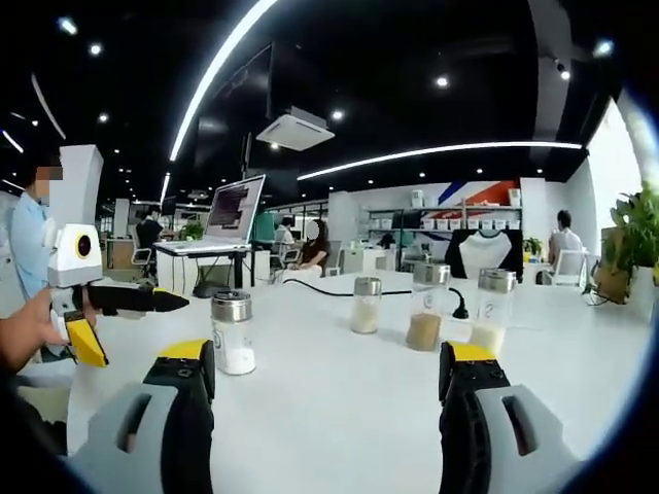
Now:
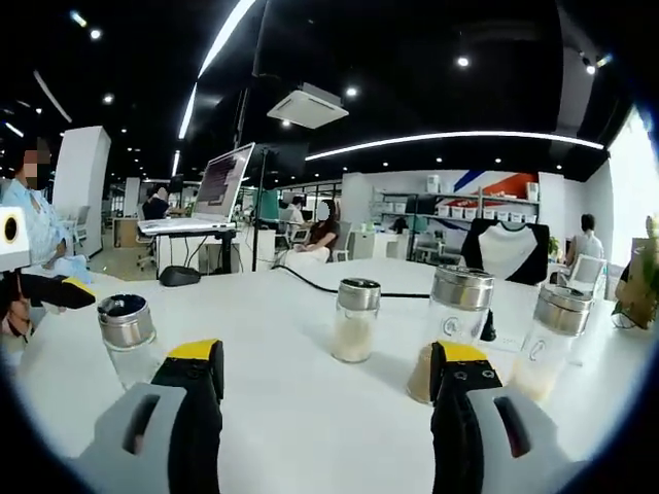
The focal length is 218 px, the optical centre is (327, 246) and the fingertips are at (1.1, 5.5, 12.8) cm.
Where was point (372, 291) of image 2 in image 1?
[376, 283]
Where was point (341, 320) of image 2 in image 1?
[356, 305]
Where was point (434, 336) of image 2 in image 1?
[420, 310]
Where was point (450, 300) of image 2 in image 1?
[425, 281]
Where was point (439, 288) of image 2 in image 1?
[417, 274]
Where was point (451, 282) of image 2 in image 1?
[427, 269]
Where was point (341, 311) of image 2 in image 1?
[356, 298]
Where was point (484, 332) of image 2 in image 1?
[458, 311]
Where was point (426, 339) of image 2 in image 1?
[415, 311]
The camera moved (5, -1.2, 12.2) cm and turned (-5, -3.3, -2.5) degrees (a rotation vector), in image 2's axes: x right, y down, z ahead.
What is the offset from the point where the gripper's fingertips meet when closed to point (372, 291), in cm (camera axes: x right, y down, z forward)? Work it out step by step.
Same point in image 1: (376, 283)
Lens distortion: small
Corrected for the turn = (376, 283) rotated by (5, 3.3, 2.5) degrees = (387, 266)
Disparity in y = 266 − 291 = -25 px
Pixels from centre = 266 − 246 = 20 px
Depth = (focal length × move down − pixels from centre × move ahead) / disparity = (218 × (-1.2) − 20 × 12.2) / (-25) = (-261.6 − 244) / (-25) = -505.6 / (-25) = 20.2 cm
Right of the camera ≈ 4.3 cm
Down from the camera ≈ 4.3 cm
From the fingertips = (right, down, depth) − fingertips = (4.3, 4.3, 20.2) − (1.1, 5.5, 12.8) = (3.2, -1.2, 7.4) cm
Is that point where the fingertips would close? no
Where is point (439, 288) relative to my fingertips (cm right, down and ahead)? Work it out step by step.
Same point in image 1: (417, 274)
Lens distortion: too large to triangulate
Estimated depth ≈ 15.1 cm
Right of the camera ≈ 8.7 cm
Down from the camera ≈ 3.3 cm
From the fingertips = (right, down, depth) − fingertips = (8.7, 3.3, 15.1) − (1.1, 5.5, 12.8) = (7.6, -2.2, 2.3) cm
Is that point where the fingertips would close? no
